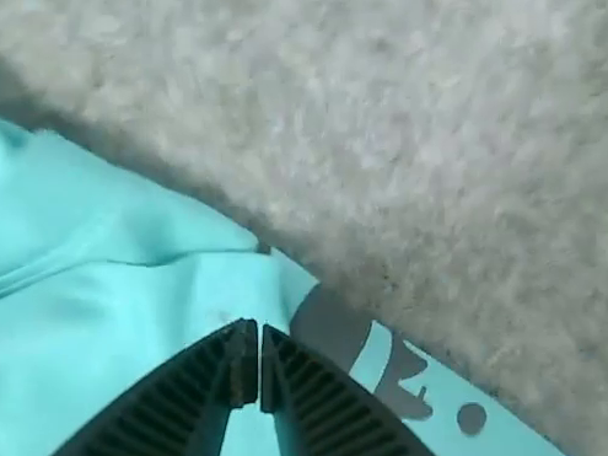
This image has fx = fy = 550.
What's the distance from my viewpoint to the spot at pixel (69, 112)? Report lengths in mm.

Roughly 142 millimeters.

Tell me the distance from the camera to the spot at pixel (542, 326). Report lengths in mm.

Roughly 168 millimeters from the viewpoint.

Distance of the spot at pixel (541, 58) relative to the spot at pixel (327, 110)? Report lengths in mm.

Around 57 millimeters.

How far away does the spot at pixel (541, 58) sit from the point where this was shot? Report lengths in mm.

Roughly 148 millimeters.

Guess how far the spot at pixel (251, 169) is from the lens. Report lengths in mm.

The depth is 149 millimeters.

